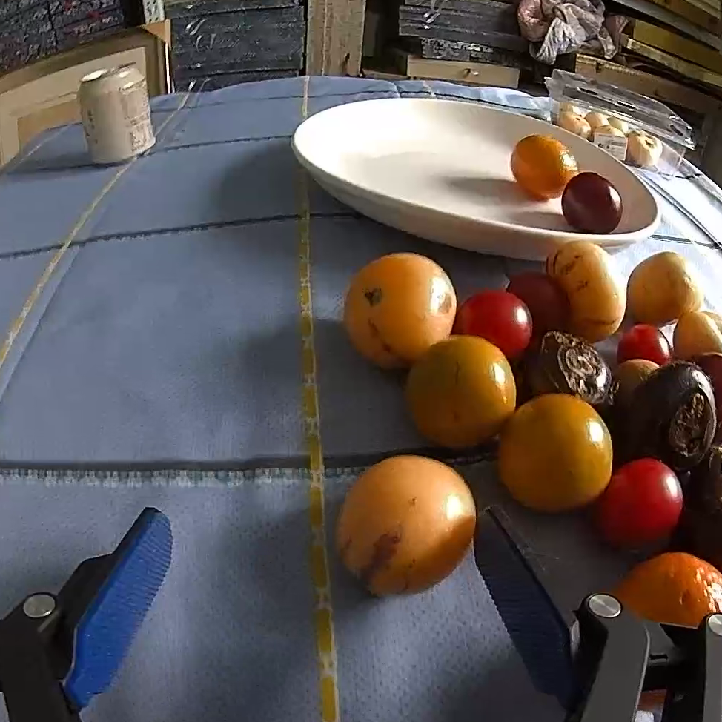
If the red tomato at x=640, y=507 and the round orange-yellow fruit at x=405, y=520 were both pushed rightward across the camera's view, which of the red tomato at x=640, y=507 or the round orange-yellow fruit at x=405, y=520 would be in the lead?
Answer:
the red tomato
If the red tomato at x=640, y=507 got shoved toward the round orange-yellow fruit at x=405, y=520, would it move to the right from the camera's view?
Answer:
no
